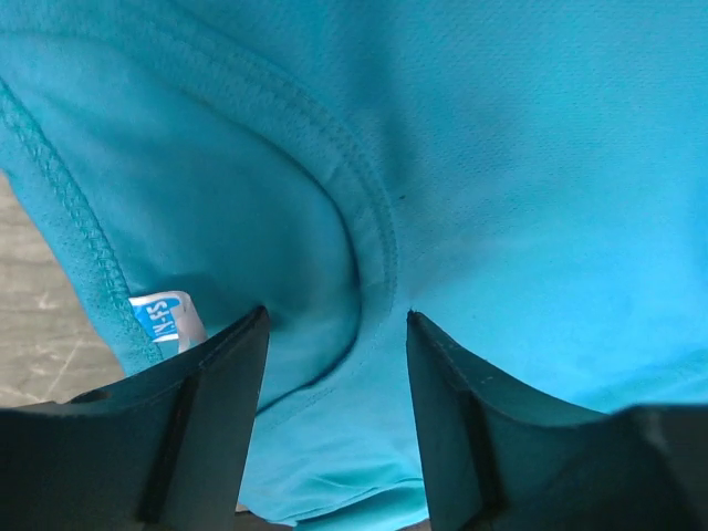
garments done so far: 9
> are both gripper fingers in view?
Yes, both dark fingers are in view at the bottom.
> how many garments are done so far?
9 garments are done so far.
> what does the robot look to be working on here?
It looks to be handling a garment, maybe to fold or straighten it.
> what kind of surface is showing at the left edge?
A greyish-brown surface with some light scratches or marks.
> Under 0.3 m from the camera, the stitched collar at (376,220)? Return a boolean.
true
